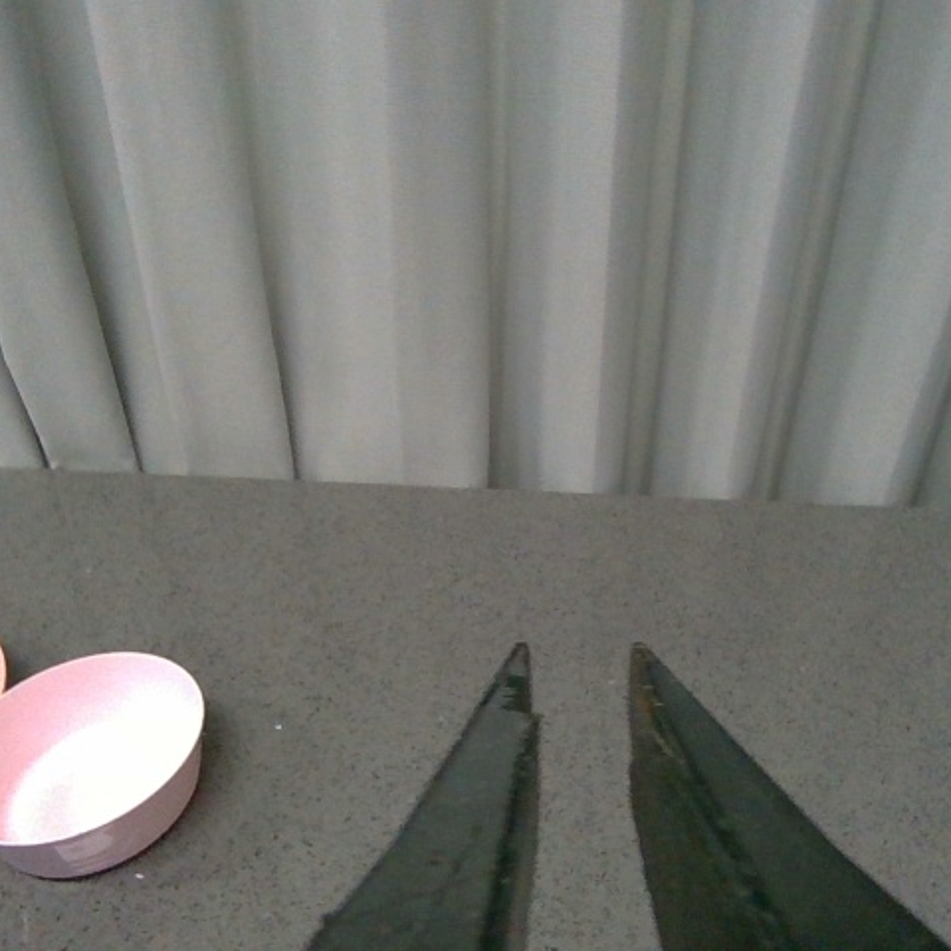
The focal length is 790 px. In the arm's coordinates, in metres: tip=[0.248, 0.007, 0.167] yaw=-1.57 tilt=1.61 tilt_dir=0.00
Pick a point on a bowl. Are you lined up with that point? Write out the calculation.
Bowl: pixel (74, 771)
Spot straight below the gripper: below the image
Offset right in the image ≈ -0.245 m
Offset up in the image ≈ 0.229 m
Image right, in the arm's axes = (cos(yaw), sin(yaw)) = (cos(-1.57), sin(-1.57)) = (0.001, -1.000)
Image up, in the arm's axes = (-sin(yaw), cos(yaw)) = (1.000, 0.001)
Move = offset right × image right + offset up × image up = -0.245 × (0.001, -1.000) + 0.229 × (1.000, 0.001) = (0.229, 0.245) m
Target = tip + move = (0.248, 0.007) + (0.229, 0.245) = (0.477, 0.252) m
Length of the move = √(0.229² + 0.245²) = 0.335 m
Lined up (within 0.02 m)? 0.335 ≥ 0.02, so no
